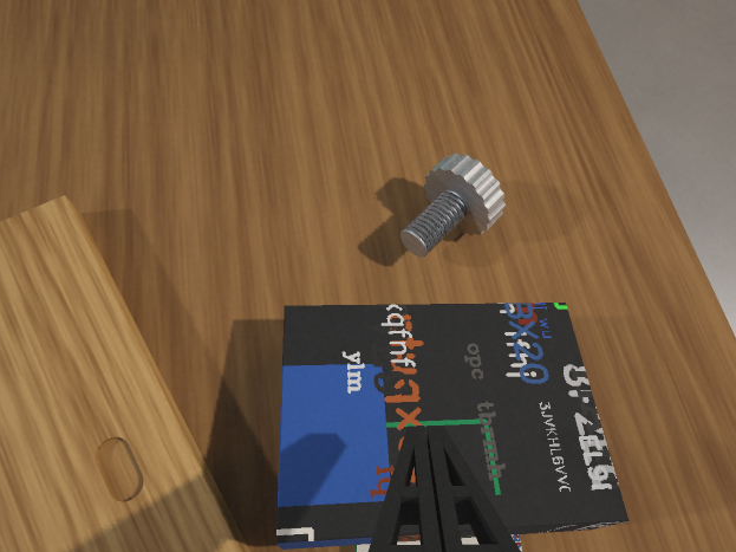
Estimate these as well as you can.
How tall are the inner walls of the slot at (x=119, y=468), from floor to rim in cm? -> 0.3 cm
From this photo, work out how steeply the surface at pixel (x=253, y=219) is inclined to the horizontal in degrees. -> 0°
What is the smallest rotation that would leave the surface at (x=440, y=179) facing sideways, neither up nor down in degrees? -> 0°
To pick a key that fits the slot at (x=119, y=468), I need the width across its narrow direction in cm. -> 1.2 cm
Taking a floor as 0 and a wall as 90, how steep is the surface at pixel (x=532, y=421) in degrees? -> 8°
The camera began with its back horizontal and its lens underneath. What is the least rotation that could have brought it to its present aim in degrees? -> 24°
